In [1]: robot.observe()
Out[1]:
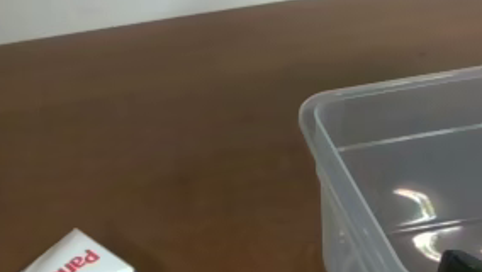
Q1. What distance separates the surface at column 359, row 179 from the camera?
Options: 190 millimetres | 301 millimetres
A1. 301 millimetres

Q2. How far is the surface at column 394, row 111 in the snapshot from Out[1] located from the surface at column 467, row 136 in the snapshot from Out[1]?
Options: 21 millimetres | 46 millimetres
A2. 46 millimetres

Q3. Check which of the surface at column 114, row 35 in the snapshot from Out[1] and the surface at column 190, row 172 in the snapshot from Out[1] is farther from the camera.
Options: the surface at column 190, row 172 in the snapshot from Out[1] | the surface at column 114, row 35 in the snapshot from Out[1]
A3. the surface at column 114, row 35 in the snapshot from Out[1]

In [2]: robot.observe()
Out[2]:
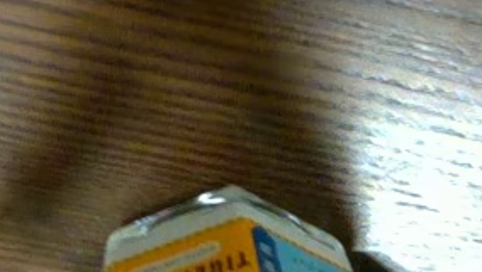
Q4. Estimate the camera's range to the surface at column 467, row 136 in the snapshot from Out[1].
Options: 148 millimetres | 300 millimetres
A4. 300 millimetres

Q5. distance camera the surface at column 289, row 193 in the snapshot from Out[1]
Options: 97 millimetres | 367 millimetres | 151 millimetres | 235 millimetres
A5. 367 millimetres

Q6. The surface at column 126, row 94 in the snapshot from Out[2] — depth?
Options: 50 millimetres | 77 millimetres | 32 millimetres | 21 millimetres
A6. 77 millimetres

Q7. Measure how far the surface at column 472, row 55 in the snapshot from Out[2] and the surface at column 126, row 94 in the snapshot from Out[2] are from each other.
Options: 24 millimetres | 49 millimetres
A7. 49 millimetres

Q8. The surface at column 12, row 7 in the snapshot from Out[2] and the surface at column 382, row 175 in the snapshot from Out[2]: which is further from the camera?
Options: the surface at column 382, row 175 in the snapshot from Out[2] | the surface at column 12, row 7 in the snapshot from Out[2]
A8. the surface at column 382, row 175 in the snapshot from Out[2]

